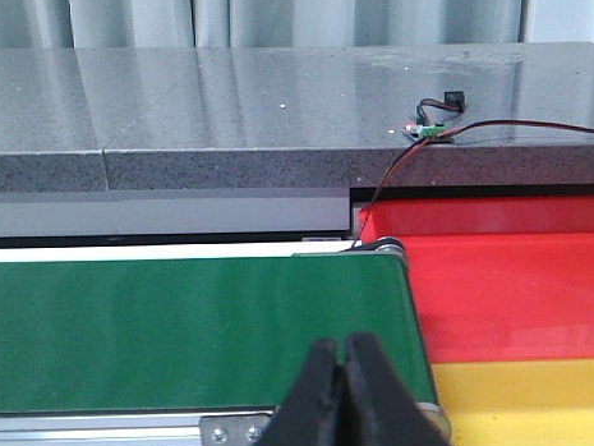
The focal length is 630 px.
Where would the green conveyor belt seen at column 129, row 336 land, bottom or top, once the image is given a quarter-turn counterclockwise?

bottom

Where should a robot be, left or right of the green conveyor belt seen at column 129, row 336, to push it away from the side edge of the picture it's nearest?

left

